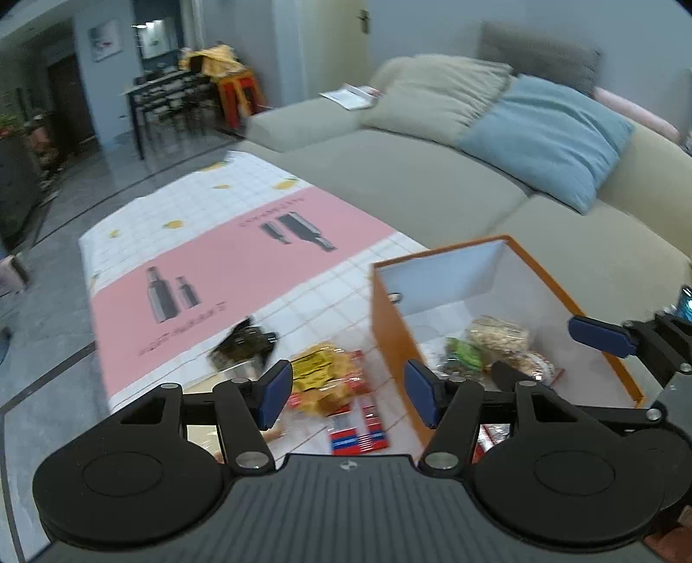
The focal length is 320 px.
Locate the yellow packet with one point.
(322, 375)
Locate a desk and estimate the distance from the camera (cm).
(225, 260), 56.9 centimetres
Nearer to camera: the spot at pixel (211, 128), or the spot at pixel (597, 311)?
spot at pixel (597, 311)
Does this frame include the grey sofa? (Y/N)
Y.
